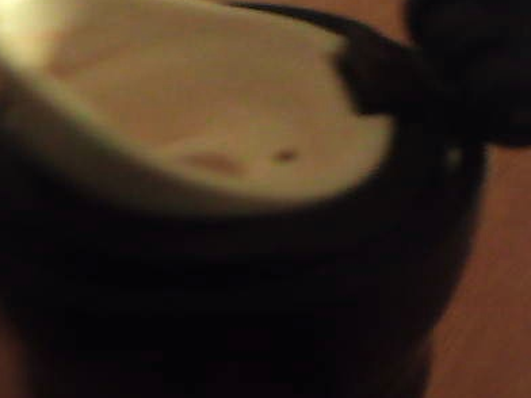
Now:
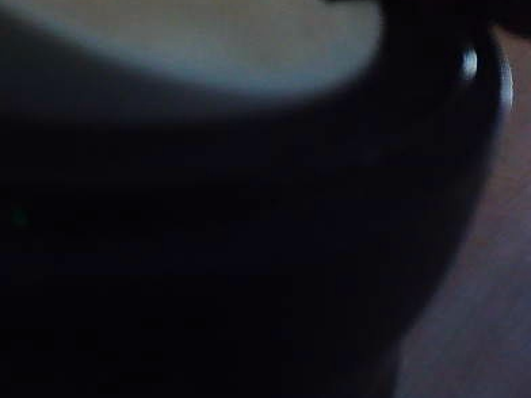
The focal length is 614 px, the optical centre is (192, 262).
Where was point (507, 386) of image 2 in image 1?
out of view
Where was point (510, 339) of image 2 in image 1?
out of view
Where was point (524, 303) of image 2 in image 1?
out of view
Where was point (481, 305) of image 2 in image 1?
out of view
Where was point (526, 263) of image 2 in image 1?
out of view
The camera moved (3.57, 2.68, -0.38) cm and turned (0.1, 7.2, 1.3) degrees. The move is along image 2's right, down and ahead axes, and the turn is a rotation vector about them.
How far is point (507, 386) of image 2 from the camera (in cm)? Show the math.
Same point in image 1: out of view, so can't triangulate
Estimated depth ≈ 26.9 cm
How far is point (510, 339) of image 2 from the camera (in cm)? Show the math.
Same point in image 1: out of view, so can't triangulate
Estimated depth ≈ 28.8 cm
